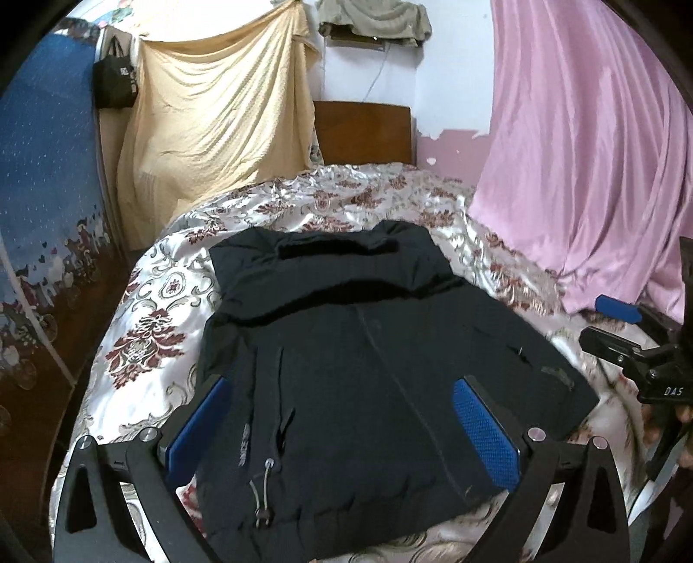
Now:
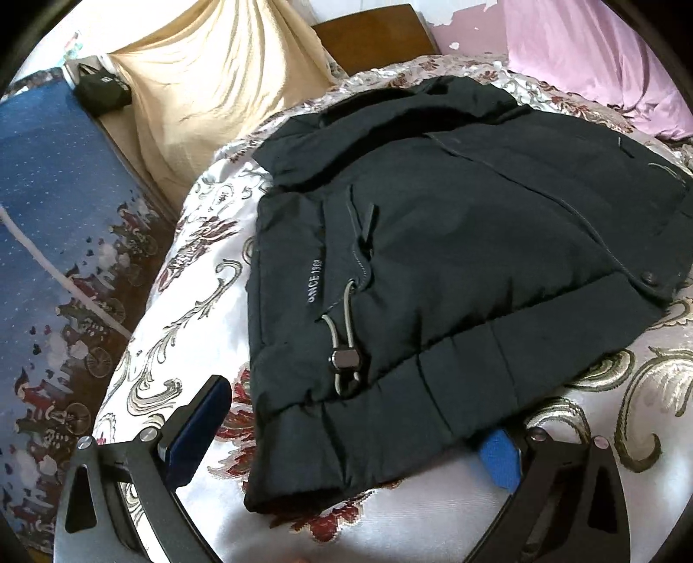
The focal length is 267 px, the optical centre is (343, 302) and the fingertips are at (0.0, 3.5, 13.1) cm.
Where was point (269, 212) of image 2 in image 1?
[213, 352]
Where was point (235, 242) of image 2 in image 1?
[182, 366]
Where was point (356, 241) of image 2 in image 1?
[275, 431]
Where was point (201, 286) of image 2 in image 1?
[154, 404]
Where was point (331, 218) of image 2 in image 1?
[260, 384]
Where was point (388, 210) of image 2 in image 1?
[301, 417]
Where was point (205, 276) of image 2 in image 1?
[158, 395]
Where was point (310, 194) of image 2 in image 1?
[248, 336]
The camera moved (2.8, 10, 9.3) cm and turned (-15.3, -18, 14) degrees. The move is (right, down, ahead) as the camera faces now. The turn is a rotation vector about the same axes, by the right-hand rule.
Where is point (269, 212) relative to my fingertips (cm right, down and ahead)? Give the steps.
Match in image 1: (213, 352)
Lens distortion: too large to triangulate
Depth ≈ 27.8 cm
Right of the camera ≈ -8.2 cm
Down from the camera ≈ -10.0 cm
From the fingertips = (right, down, depth) - fingertips = (-8.2, -10.0, 27.8) - (0.0, 3.5, 13.1) = (-8.2, -13.5, 14.7) cm
Between the fingers? no
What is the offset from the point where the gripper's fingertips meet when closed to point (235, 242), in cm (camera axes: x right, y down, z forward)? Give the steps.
Match in image 1: (182, 366)
Lens distortion: too large to triangulate
Depth ≈ 27.7 cm
Right of the camera ≈ -12.1 cm
Down from the camera ≈ -6.7 cm
From the fingertips = (right, down, depth) - fingertips = (-12.1, -6.7, 27.7) - (0.0, 3.5, 13.1) = (-12.1, -10.2, 14.6) cm
Between the fingers? no
